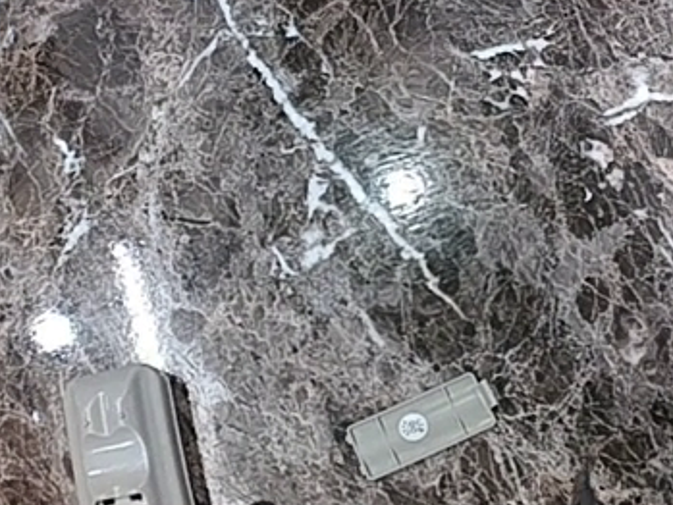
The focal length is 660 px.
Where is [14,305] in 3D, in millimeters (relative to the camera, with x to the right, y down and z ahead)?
(-162, 29, 306)

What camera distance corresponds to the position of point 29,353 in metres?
0.296

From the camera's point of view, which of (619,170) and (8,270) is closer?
(619,170)

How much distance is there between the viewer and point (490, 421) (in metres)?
0.250

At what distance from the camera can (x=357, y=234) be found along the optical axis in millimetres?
289

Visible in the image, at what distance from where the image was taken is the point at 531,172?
0.284 m

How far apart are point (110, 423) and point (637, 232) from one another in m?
0.237

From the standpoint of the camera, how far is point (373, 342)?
10.69 inches

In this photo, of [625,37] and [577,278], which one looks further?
[625,37]

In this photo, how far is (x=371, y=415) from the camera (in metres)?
0.261

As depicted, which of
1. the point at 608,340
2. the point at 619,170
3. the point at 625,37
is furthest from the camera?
the point at 625,37

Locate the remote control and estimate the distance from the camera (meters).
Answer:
(132,494), 0.246 meters

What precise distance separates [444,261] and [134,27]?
22.3cm

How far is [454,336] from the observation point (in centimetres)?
26.6

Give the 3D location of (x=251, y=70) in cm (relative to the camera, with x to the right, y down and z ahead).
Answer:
(-4.5, -9.2, 32.9)

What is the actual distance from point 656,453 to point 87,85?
336 millimetres

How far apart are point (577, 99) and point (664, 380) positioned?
13.8 cm

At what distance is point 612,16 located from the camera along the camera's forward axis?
30.5 cm
